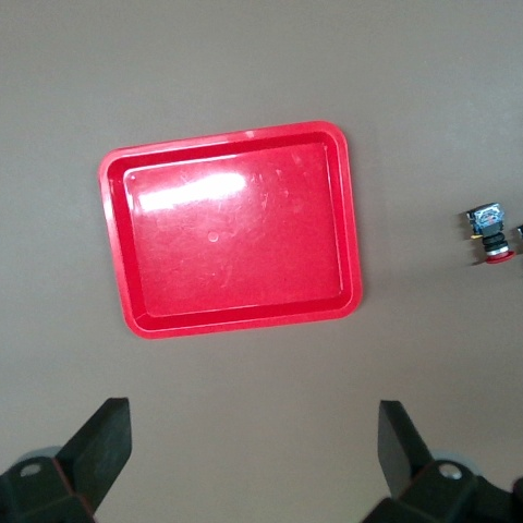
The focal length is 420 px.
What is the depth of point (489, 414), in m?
0.63
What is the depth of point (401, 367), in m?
0.62
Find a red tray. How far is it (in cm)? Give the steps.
Position in the image: (234, 230)
Edges: (110, 245), (355, 216)
Size in pixels = sqrt((355 - 110)^2 + (245 - 216)^2) = 247 px
Real size ≈ 33.4 cm
Depth = focal length * real size / size in pixels = 420 * 33.4 / 247 = 56.8 cm
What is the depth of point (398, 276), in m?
0.60
